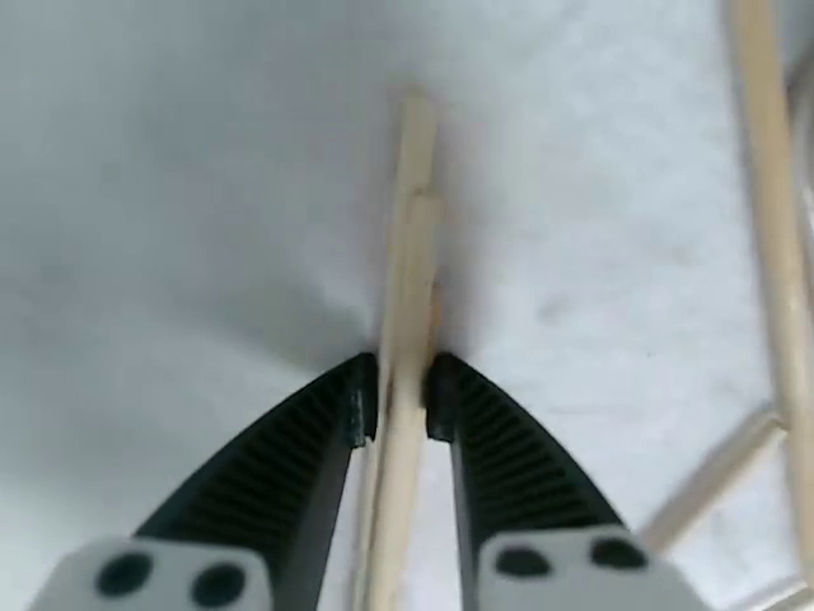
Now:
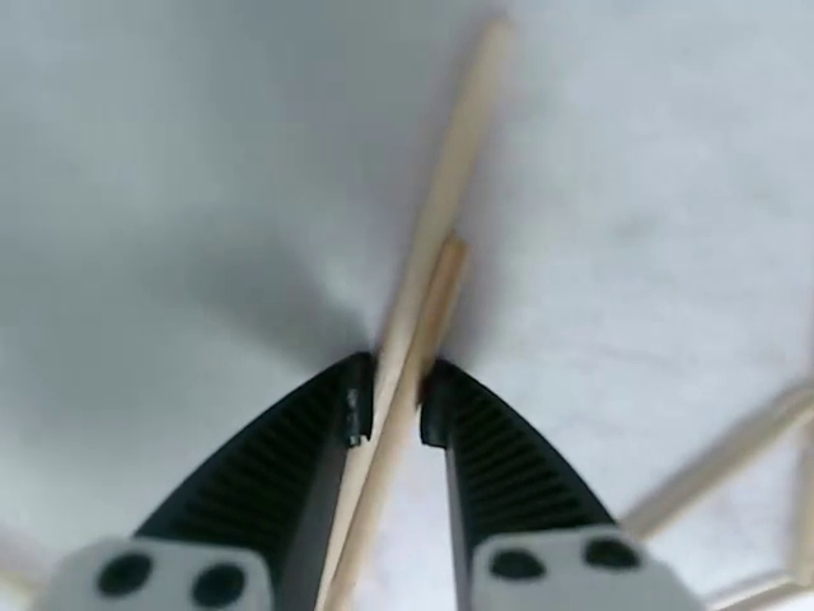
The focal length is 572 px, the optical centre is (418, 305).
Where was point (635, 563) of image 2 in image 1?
on the gripper
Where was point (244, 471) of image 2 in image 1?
on the gripper
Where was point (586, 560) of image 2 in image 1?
on the gripper
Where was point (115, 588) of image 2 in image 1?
on the gripper
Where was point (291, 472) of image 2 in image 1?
on the gripper
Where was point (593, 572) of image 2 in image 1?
on the gripper
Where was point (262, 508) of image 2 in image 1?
on the gripper
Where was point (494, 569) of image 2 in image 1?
on the gripper
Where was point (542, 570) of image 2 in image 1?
on the gripper
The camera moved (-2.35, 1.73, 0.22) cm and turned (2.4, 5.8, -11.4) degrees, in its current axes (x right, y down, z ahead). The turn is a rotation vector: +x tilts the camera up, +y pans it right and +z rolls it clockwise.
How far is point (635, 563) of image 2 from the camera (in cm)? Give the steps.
Same point in image 1: it moves with the camera, so can't triangulate
Depth by eye ≈ 7.6 cm
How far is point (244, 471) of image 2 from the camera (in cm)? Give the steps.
Same point in image 1: it moves with the camera, so can't triangulate
Depth by eye ≈ 9.3 cm
